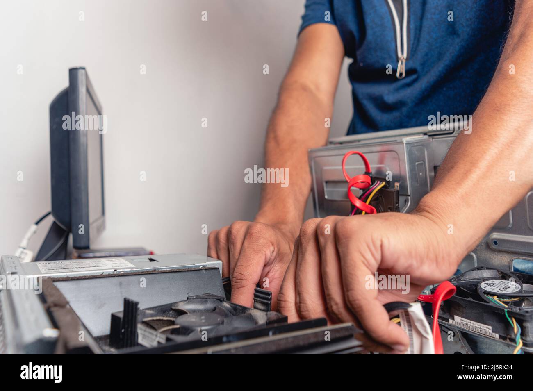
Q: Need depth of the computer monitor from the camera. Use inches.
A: Its depth is about 39.5 in.
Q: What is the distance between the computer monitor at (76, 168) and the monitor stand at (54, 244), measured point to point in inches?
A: roughly 10.5 in
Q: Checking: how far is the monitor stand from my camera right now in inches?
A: 47.2 in or so.
